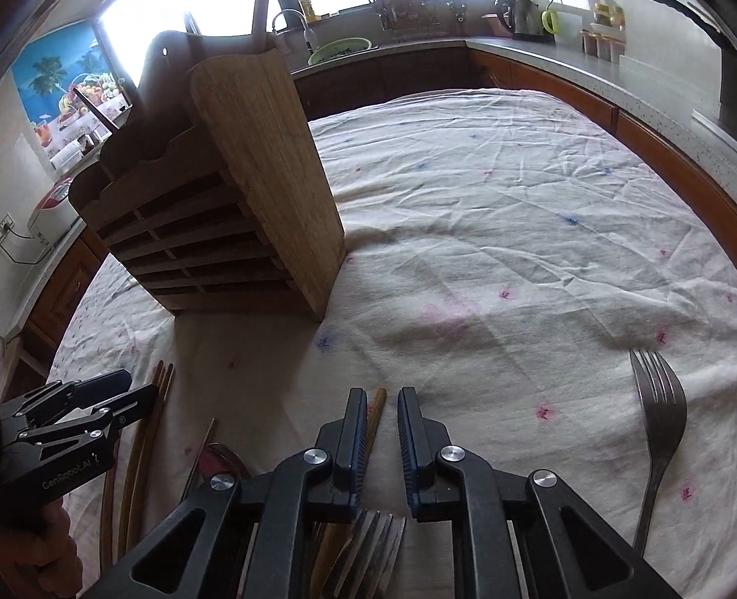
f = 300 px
Operator: Where in the image do you see a fork, and how far from the camera (in inches)? Format: JSON
Robot: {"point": [368, 553], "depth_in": 3.3}
Operator: i need the depth for the ruler at 282,222
Give it in inches. Format: JSON
Robot: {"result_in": null}
